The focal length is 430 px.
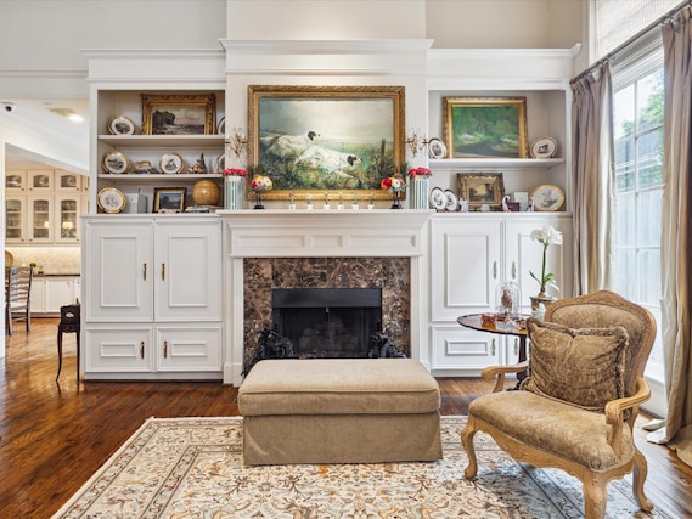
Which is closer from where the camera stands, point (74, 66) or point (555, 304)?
point (555, 304)

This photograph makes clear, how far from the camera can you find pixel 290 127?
13.1 ft

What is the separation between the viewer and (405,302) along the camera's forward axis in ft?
13.1

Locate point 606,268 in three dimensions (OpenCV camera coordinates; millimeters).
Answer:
(2091, 68, 3546)

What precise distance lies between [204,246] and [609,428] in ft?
10.8

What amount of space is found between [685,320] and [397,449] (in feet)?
6.18

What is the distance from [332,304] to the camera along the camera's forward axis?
12.9 feet

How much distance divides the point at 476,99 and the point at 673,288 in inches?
99.5

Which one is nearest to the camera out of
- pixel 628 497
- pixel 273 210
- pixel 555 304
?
pixel 628 497

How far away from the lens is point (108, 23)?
14.1 feet

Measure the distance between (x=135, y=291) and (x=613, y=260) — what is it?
163 inches

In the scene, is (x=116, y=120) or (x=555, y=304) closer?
(x=555, y=304)

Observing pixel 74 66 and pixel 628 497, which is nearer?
pixel 628 497

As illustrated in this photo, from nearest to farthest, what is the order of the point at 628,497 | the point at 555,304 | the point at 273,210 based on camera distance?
the point at 628,497 → the point at 555,304 → the point at 273,210

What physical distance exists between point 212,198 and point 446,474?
3081 mm

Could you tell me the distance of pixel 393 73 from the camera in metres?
3.99

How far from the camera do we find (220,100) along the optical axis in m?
4.30

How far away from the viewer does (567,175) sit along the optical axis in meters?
4.18

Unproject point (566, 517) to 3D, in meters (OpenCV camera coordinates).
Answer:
(0.98, 1.15, 1.96)

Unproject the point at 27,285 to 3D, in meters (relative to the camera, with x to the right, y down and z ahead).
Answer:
(-4.90, 0.39, 6.42)

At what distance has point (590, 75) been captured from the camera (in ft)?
12.1

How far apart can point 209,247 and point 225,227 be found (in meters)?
0.24

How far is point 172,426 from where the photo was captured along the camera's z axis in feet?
9.63
